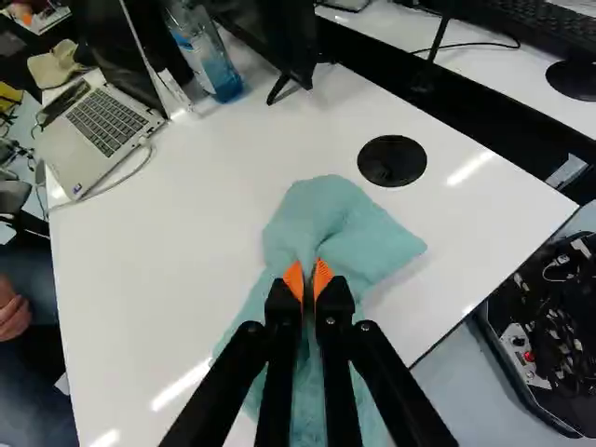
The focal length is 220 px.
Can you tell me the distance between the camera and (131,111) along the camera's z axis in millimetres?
456

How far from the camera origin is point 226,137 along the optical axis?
0.39 meters

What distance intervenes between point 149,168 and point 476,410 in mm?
1186

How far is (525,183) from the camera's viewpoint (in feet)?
0.84

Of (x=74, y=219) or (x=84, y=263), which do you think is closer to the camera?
(x=84, y=263)

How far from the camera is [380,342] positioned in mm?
114

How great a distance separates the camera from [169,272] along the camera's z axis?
294 millimetres

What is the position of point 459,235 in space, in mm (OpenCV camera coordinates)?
(169, 3, 246)

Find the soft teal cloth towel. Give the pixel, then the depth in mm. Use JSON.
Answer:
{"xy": [321, 205], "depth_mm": 227}

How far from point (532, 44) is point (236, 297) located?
58.9cm

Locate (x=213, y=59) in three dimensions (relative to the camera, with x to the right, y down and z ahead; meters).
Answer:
(-0.155, -0.287, 0.363)

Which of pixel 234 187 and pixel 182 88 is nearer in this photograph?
pixel 234 187

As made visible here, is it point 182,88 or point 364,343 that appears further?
point 182,88

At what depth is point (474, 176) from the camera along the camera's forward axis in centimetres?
27.1

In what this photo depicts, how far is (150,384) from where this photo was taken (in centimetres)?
23.9

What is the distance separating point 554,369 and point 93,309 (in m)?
1.12

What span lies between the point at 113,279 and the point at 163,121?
309mm

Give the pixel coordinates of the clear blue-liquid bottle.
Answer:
(218, 75)

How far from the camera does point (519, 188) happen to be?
0.836ft
